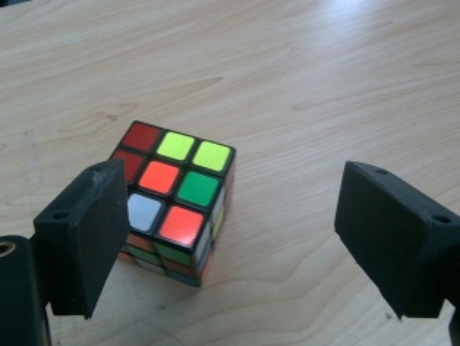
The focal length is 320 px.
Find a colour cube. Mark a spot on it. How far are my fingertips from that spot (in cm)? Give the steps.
Where the fingertips would meet: at (232, 188), depth: about 11.2 cm
Colour cube: at (179, 166), depth: about 14.6 cm
Ahead = object depth - fingertip depth = 14.6 - 11.2 = 3.4 cm
Right of the fingertips: about -2.1 cm
Down from the fingertips: about -0.8 cm
Distance = sqrt(ahead^2 + right^2 + down^2) = sqrt(3.4^2 + (-2.1)^2 + (-0.8)^2) = 4.1 cm
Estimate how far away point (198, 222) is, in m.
0.13
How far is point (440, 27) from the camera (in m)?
0.29
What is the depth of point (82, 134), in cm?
23.2
